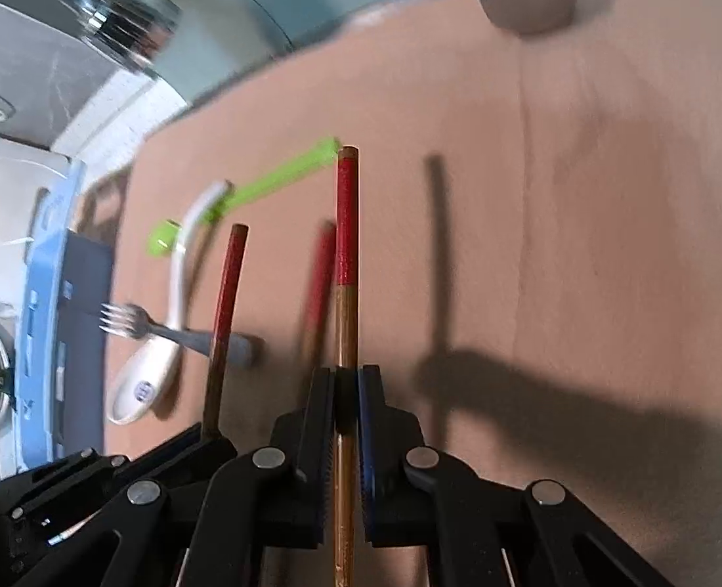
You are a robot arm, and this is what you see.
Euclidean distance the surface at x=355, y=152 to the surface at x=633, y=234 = 0.101 m
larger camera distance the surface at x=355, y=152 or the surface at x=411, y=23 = the surface at x=411, y=23
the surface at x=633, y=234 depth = 0.115 m
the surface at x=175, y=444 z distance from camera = 0.152 m
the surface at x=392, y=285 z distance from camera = 0.163 m
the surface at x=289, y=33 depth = 0.267 m
